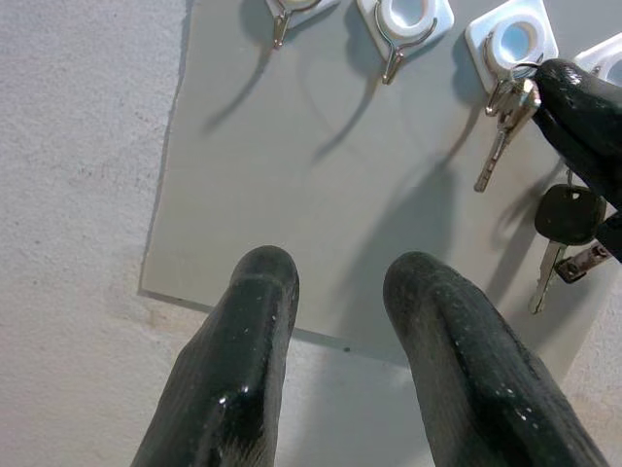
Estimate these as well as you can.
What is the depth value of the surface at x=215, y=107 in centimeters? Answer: 22.3 centimetres
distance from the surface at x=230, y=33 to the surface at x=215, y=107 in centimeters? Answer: 4.0 centimetres
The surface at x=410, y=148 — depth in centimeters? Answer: 23.1 centimetres
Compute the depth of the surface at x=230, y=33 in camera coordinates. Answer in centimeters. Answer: 21.2 centimetres
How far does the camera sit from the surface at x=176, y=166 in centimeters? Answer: 23.3 centimetres
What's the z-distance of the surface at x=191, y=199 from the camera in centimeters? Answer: 23.8 centimetres
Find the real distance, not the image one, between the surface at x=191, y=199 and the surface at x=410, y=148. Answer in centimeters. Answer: 13.4 centimetres
